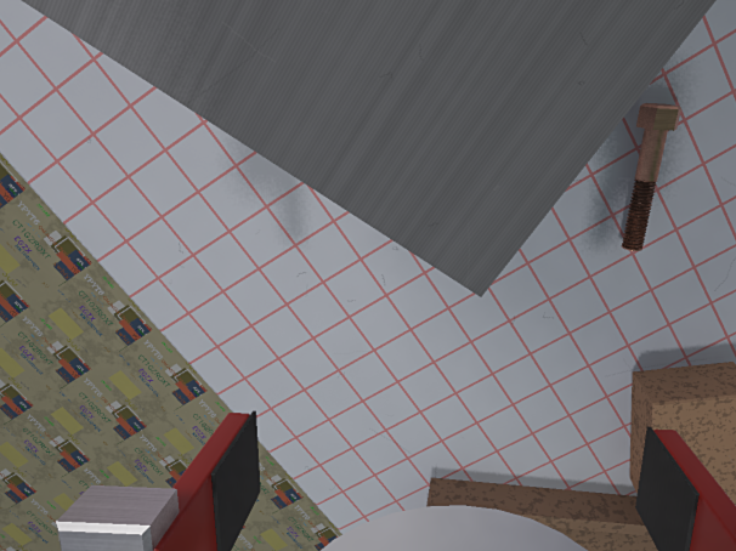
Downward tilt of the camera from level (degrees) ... 68
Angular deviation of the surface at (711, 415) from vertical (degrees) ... 90
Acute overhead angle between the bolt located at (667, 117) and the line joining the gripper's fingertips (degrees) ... 88
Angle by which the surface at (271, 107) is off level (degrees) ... 0
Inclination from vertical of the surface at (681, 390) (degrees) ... 0
